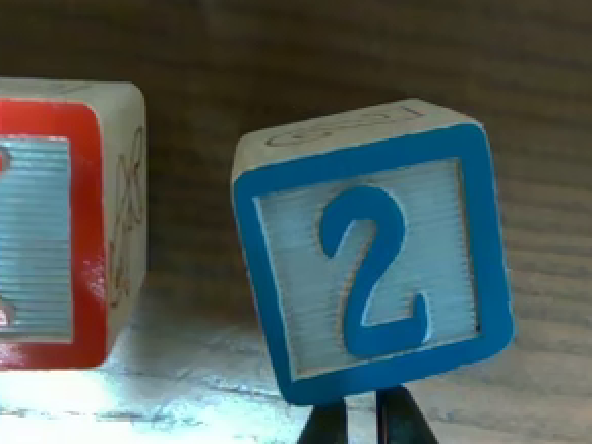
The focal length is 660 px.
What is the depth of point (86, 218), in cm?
7.1
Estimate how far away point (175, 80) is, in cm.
9.7
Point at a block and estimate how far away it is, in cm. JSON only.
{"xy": [367, 212], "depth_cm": 7.5}
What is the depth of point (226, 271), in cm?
10.6
